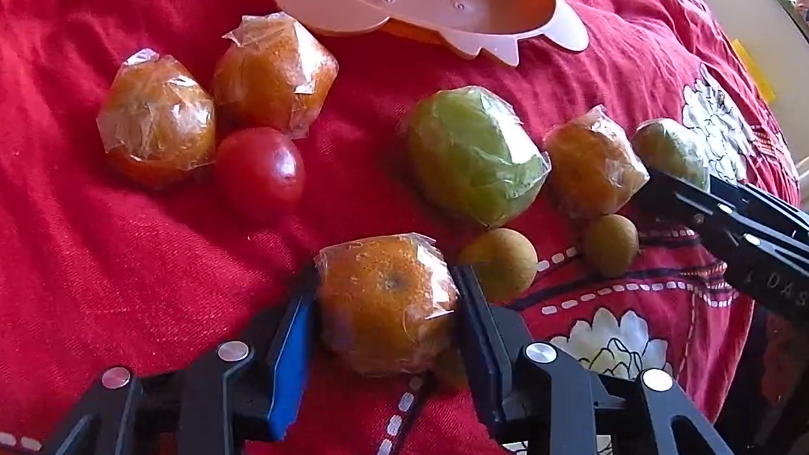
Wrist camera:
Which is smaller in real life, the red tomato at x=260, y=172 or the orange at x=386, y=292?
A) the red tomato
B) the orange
A
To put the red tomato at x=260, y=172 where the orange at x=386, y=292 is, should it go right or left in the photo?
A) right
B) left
A
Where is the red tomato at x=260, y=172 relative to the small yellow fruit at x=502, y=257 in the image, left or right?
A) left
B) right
A
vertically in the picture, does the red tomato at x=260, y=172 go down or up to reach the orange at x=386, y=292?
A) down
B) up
A
